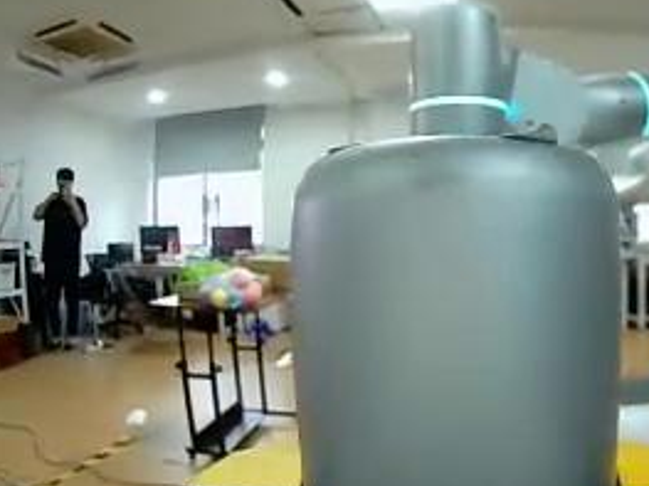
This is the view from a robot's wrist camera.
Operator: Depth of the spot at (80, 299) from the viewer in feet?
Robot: 15.5
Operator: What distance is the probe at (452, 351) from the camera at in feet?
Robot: 0.2
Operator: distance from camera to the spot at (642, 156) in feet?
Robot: 4.5
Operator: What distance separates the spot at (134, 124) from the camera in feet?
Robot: 19.0
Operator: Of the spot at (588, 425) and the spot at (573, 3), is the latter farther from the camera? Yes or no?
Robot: yes
